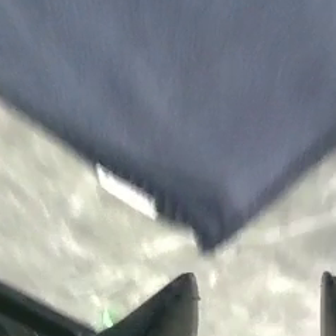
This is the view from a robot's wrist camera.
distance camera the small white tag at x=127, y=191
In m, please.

I'd estimate 0.229 metres.

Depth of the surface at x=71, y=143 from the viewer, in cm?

22.1 centimetres.

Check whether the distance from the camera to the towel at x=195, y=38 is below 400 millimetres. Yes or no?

Yes.

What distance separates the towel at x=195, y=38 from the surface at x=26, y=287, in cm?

Around 18.1 centimetres.

